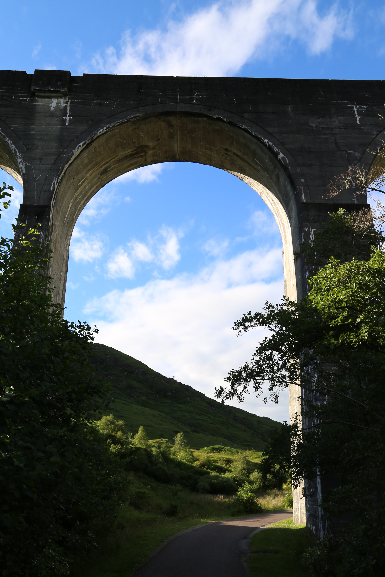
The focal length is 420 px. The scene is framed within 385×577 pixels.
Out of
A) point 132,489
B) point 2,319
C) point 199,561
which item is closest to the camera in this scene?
point 2,319

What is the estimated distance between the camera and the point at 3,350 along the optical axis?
15.2ft

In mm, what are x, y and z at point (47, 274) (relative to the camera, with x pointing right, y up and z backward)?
(-5034, 464, -14881)

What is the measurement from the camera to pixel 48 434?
235 inches

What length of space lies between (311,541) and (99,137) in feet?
54.1

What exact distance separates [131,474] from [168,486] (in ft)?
12.2

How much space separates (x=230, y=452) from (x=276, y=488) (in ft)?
89.3

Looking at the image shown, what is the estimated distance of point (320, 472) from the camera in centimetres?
1020

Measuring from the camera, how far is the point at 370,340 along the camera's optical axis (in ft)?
22.7

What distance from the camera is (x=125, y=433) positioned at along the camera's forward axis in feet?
172

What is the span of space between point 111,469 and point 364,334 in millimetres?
12463

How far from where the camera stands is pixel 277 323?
9.96 metres

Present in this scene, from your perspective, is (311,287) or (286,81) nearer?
(311,287)

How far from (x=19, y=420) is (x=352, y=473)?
28.1 ft

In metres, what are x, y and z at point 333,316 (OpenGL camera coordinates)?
(2.56, -0.51, -7.55)

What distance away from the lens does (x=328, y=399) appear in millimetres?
12190

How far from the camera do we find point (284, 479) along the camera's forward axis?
12.3 m

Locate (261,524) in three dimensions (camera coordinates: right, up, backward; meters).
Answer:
(4.30, -14.81, -25.84)

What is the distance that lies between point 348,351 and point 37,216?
11.9m

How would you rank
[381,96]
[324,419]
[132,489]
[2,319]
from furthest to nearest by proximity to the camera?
[132,489], [381,96], [324,419], [2,319]

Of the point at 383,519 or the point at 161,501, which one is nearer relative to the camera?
the point at 383,519

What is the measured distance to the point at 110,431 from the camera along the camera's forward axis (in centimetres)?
4200

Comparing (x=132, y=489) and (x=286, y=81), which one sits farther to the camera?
(x=132, y=489)
